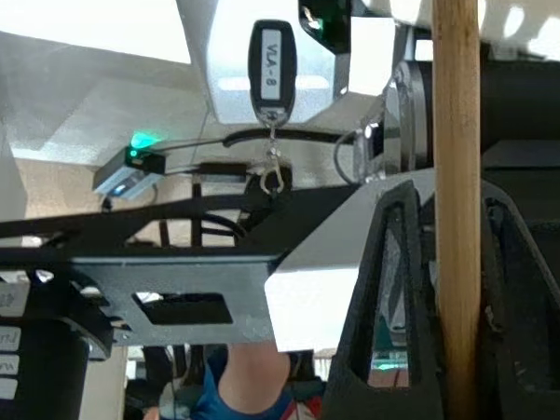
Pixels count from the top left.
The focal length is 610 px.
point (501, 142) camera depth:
0.380 metres
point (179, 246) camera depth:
0.348 metres
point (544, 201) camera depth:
0.338 metres
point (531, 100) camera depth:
0.395 metres
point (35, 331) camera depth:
0.364 metres
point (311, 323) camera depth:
0.382 metres
